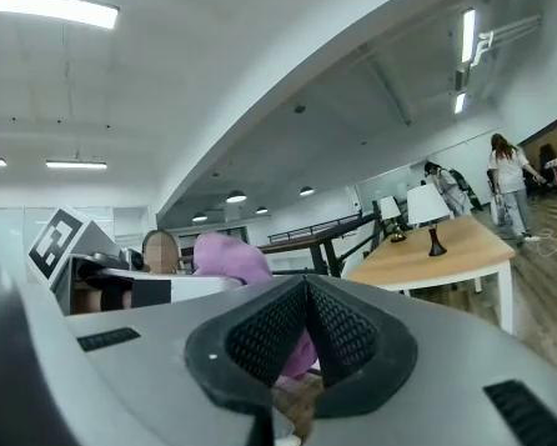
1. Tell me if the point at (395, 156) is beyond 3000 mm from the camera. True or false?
True.
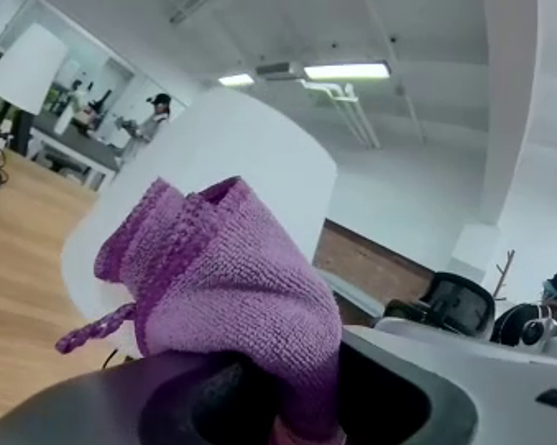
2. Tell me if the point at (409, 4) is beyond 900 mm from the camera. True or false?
True.
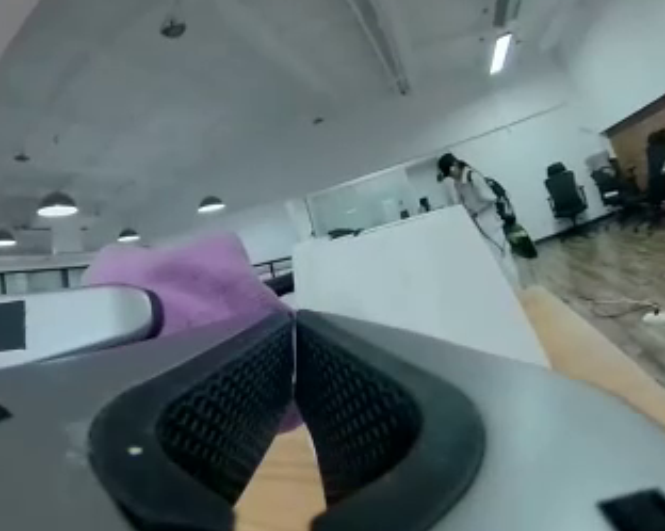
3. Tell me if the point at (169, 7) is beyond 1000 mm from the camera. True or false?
True.
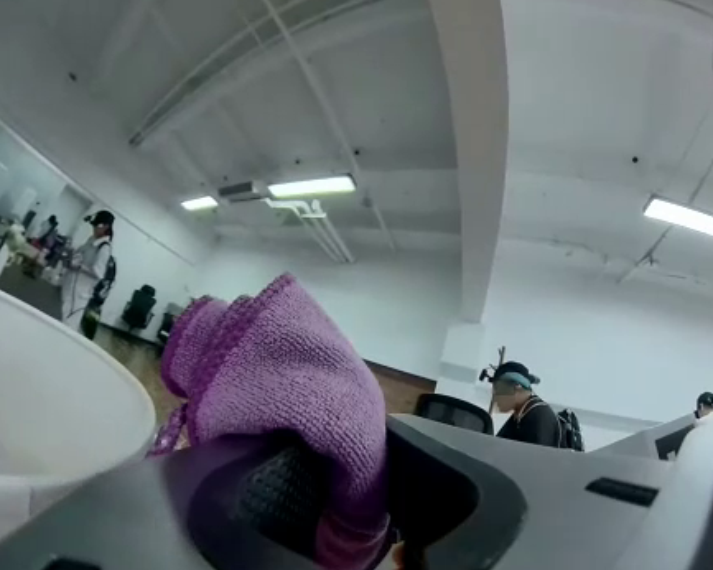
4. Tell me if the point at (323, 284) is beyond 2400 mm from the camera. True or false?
True.
